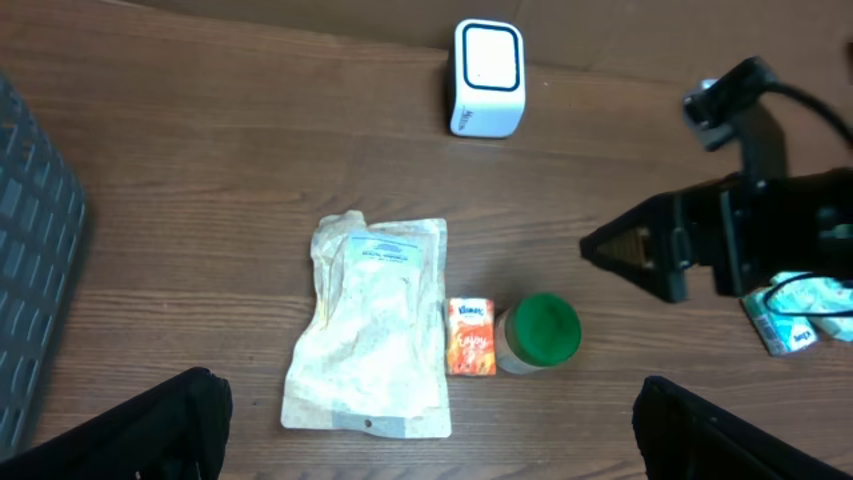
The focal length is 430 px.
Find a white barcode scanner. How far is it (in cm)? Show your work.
Pixel: (487, 52)
Opposite edges: (448, 78), (524, 78)
Size in pixels = 524 − 448 = 76 px
Real size ≈ 9.3 cm
Distance from the camera = focal length × real size ÷ size in pixels = 430 × 9.3 ÷ 76 = 52.6 cm
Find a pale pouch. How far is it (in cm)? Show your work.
Pixel: (365, 384)
Opposite edges: (365, 430), (384, 223)
Size in pixels = √((384 − 365)² + (430 − 223)²) = 208 px
Real size ≈ 21.1 cm
Distance from the camera = focal length × real size ÷ size in pixels = 430 × 21.1 ÷ 208 = 43.6 cm
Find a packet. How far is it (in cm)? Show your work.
Pixel: (469, 311)
Opposite edges: (471, 299), (471, 375)
Size in pixels = 375 − 299 = 76 px
Real size ≈ 7.5 cm
Distance from the camera = focal length × real size ÷ size in pixels = 430 × 7.5 ÷ 76 = 42.4 cm
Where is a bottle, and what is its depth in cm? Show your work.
Pixel: (537, 328)
Opposite edges: (495, 343), (579, 321)
Size in pixels = √((579 − 495)² + (343 − 321)²) = 87 px
Real size ≈ 8.2 cm
Distance from the camera = focal length × real size ÷ size in pixels = 430 × 8.2 ÷ 87 = 40.5 cm
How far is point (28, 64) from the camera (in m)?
0.490
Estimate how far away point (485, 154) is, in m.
0.565
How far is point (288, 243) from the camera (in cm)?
46.6
